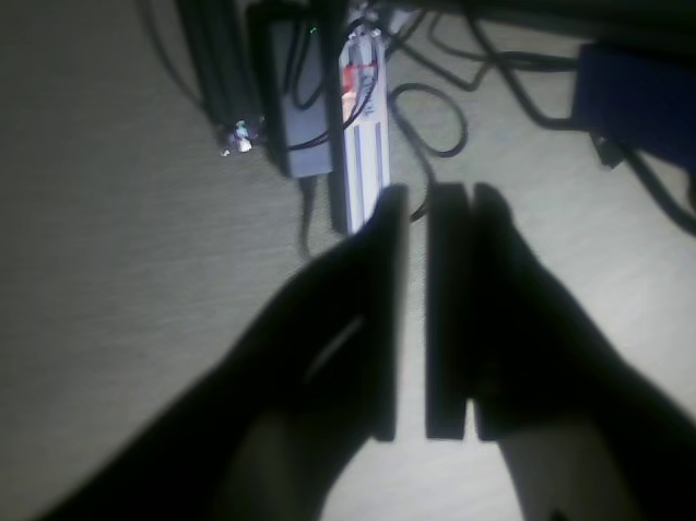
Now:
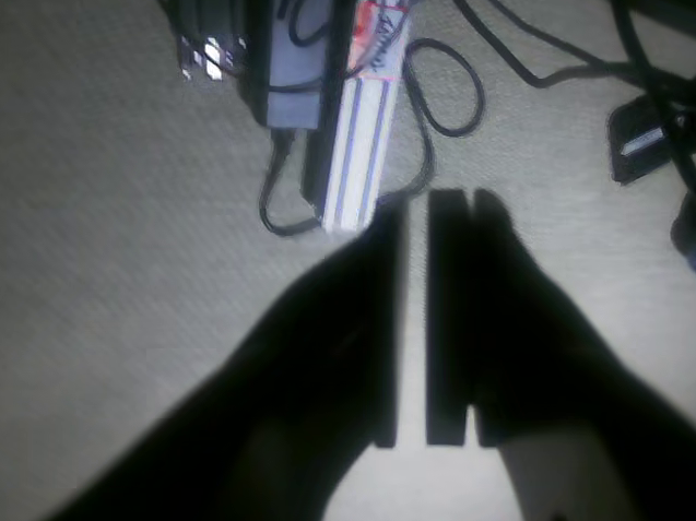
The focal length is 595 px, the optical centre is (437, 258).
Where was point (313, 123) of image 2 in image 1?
[327, 168]
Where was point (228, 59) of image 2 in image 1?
[255, 133]
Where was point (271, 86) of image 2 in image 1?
[289, 147]
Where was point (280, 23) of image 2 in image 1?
[286, 97]
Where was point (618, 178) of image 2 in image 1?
[606, 162]
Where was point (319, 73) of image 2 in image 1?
[323, 128]
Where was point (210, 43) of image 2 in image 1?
[239, 125]
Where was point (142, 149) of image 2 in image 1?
[203, 217]
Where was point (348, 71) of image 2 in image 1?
[345, 121]
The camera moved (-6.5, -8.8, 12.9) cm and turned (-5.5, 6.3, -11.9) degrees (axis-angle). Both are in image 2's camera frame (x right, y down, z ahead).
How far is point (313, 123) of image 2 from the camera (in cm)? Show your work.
Same point in image 1: (327, 168)
Lens distortion: small
With the camera's turn undone = (327, 168) rotated by (5.5, -6.3, 11.9) degrees = (283, 77)
Shift in y = 77 − 123 = -46 px
Pixels from centre = 77 − 258 = -181 px
Depth = (focal length × move down − pixels from centre × move ahead) / shift = (595 × (-8.8) − (-181) × 12.9) / (-46) = (-5236 − (-2334.9)) / (-46) = -2901.1 / (-46) = 63.1 cm
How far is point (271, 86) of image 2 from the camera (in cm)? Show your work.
Same point in image 1: (289, 147)
Lens distortion: small
With the camera's turn undone = (289, 147) rotated by (5.5, -6.3, 11.9) degrees = (247, 45)
Shift in y = 45 − 86 = -41 px
Pixels from centre = 45 − 258 = -213 px
Depth = (focal length × move down − pixels from centre × move ahead) / shift = (595 × (-8.8) − (-213) × 12.9) / (-41) = (-5236 − (-2747.7)) / (-41) = -2488.3 / (-41) = 60.7 cm
